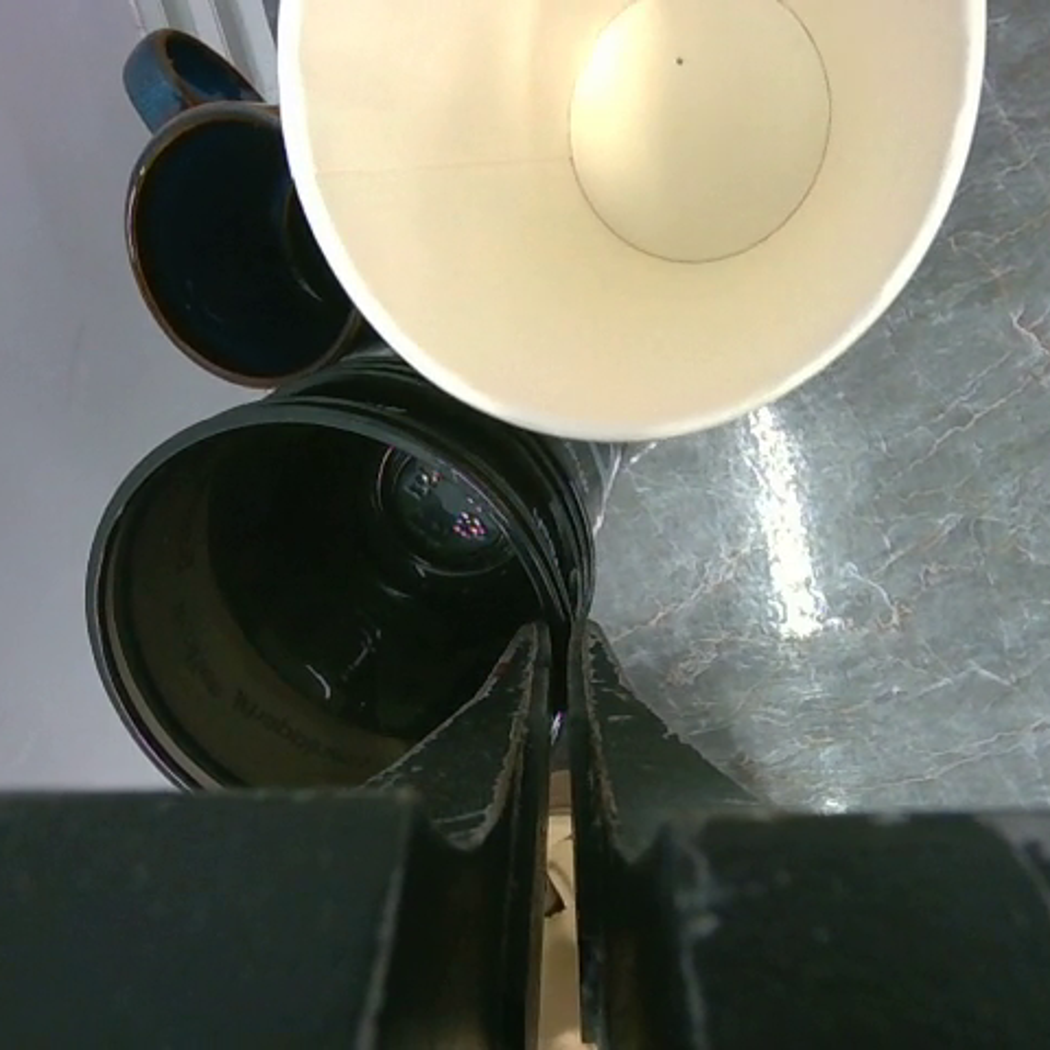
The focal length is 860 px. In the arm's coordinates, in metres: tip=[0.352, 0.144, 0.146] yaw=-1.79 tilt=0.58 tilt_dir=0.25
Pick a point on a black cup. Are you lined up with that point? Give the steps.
Black cup: at (235, 278)
Going straight down, the gripper lands at: (686, 437)
Error right in the image ~ -0.108 m
Error up in the image ~ 0.052 m
Image right, in the arm's axes = (cos(yaw), sin(yaw)) = (cos(-1.79), sin(-1.79)) = (-0.217, -0.976)
Image up, in the arm's axes = (-sin(yaw), cos(yaw)) = (0.976, -0.217)
Move = error right * image right + error up * image up = -0.108 * (-0.217, -0.976) + 0.052 * (0.976, -0.217) = (0.074, 0.094) m
Target = tip + move = (0.352, 0.144) + (0.074, 0.094) = (0.426, 0.238) m
Length of the move = sqrt(0.074**2 + 0.094**2) = 0.120 m
Lined up (within 0.02 m)? 0.120 >= 0.02, so no
